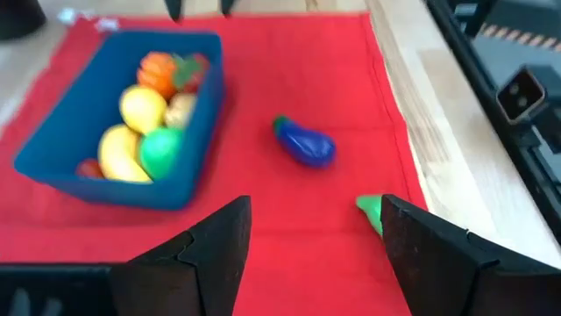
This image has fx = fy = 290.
**Splitting the image down the middle and listing items per half, on which half's list, left or right, does the yellow lemon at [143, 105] appear?**
left

**Starting from the middle of the photo, should the arm slide left or right to avoid the yellow lemon?**
right

